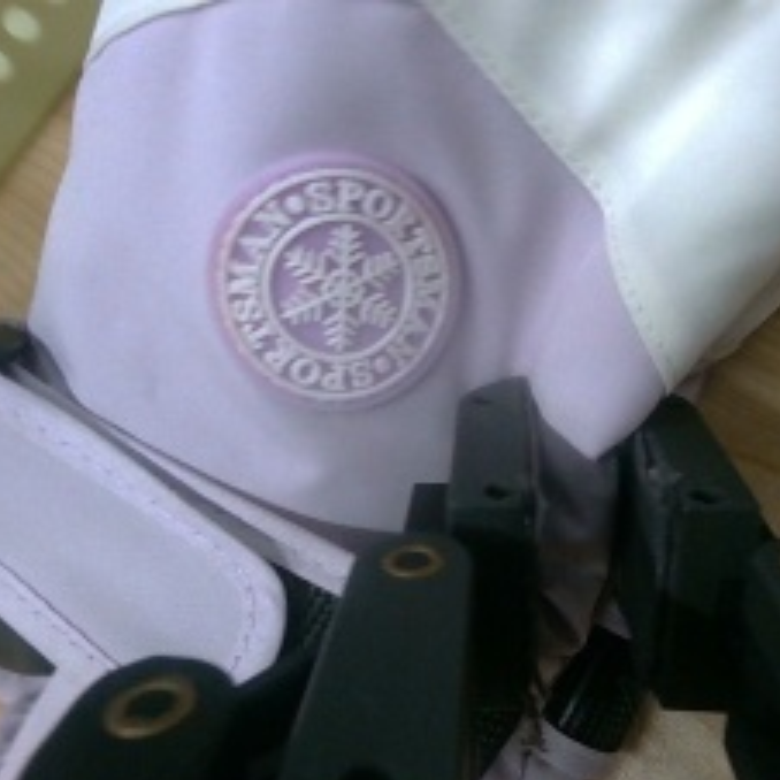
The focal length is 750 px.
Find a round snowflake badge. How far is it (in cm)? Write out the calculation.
Pixel: (336, 281)
Edges: (252, 200), (416, 364)
Apparent size = sqrt((416 - 252)^2 + (364 - 200)^2) = 232 px
True size: about 2.8 cm
Depth = focal length * true size / apparent size = 750 * 2.8 / 232 = 9.1 cm
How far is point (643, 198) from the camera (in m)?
0.092
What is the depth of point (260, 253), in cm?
9.1
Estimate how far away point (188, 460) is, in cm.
9.9
